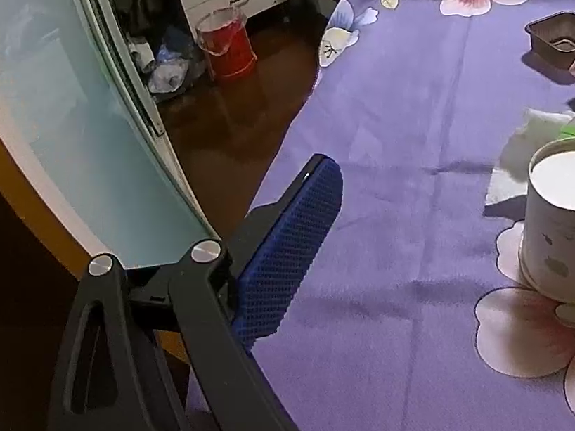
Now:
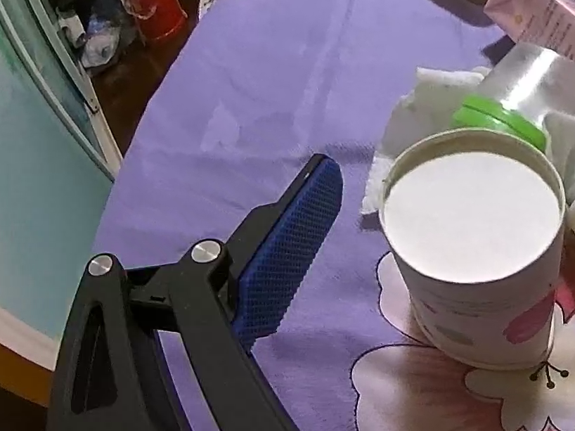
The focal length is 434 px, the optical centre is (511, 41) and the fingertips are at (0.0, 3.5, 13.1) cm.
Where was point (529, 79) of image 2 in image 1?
out of view
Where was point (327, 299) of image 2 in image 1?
[459, 258]
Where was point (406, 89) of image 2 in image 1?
[520, 123]
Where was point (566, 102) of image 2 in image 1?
out of view
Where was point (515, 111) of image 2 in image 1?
out of view
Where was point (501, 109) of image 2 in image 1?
out of view
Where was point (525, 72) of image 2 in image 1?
out of view
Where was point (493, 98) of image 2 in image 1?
out of view
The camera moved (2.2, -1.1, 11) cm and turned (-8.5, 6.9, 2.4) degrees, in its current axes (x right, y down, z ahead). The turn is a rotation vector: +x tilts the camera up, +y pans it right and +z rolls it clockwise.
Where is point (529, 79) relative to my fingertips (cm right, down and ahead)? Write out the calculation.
Match in image 1: out of view, so can't triangulate
Depth by eye ≈ 19.8 cm
Right of the camera = (x - centre x) * depth / focal length = (529 - 511) * 19.8 / 434 = 0.8 cm
Down from the camera = (y - centre y) * depth / focal length = (79 - 41) * 19.8 / 434 = 1.7 cm
Offset = (right, down, depth) - fingertips = (0.8, 1.7, 19.8) - (0.0, 3.5, 13.1) = (0.8, -1.8, 6.7) cm
Between the fingers? no
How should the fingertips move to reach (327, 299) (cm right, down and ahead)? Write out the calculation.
Match in image 1: (459, 258)
Lens distortion: too large to triangulate
Depth by eye ≈ 15.6 cm
Right of the camera ≈ -8.2 cm
Down from the camera ≈ 11.6 cm
Offset = (right, down, depth) - fingertips = (-8.2, 11.6, 15.6) - (0.0, 3.5, 13.1) = (-8.2, 8.1, 2.5) cm
Between the fingers? no
